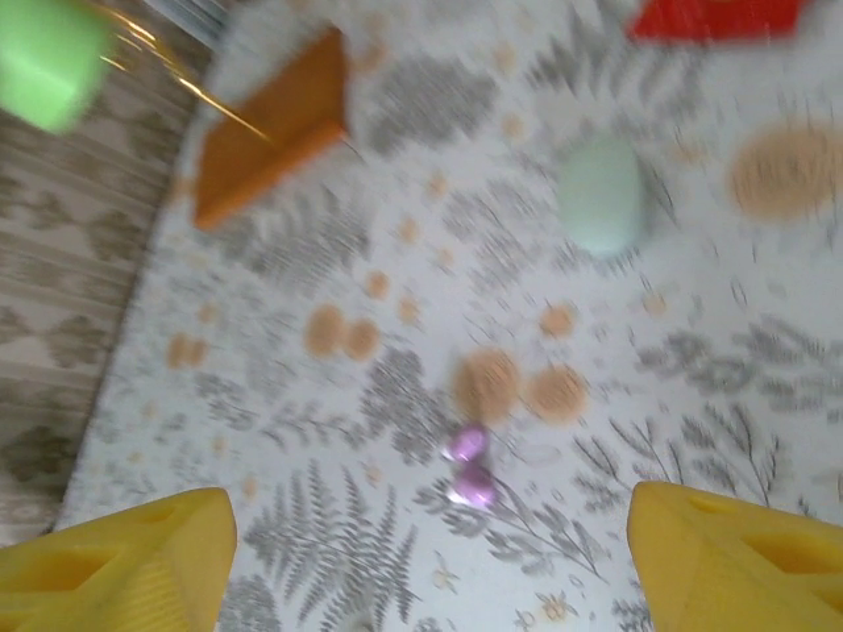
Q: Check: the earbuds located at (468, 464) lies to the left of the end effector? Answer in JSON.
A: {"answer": false}
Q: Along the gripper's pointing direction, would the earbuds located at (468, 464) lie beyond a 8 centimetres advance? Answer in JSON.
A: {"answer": true}
